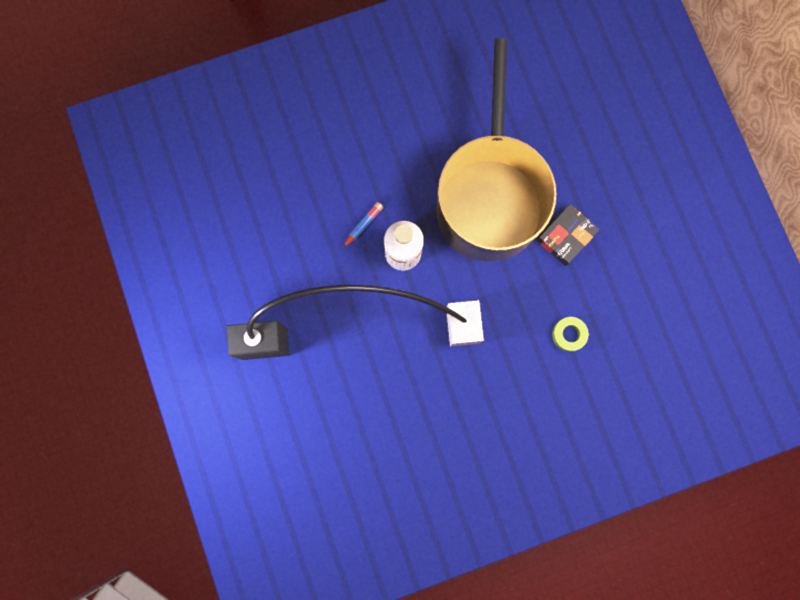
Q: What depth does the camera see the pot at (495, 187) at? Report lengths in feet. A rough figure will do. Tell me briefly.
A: Along the camera's viewing axis, the pot at (495, 187) is 4 feet out.
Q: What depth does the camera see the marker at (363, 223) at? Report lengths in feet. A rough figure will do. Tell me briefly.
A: Along the camera's viewing axis, the marker at (363, 223) is 4 feet out.
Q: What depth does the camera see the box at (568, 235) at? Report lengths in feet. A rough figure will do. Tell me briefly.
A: Along the camera's viewing axis, the box at (568, 235) is 4 feet out.
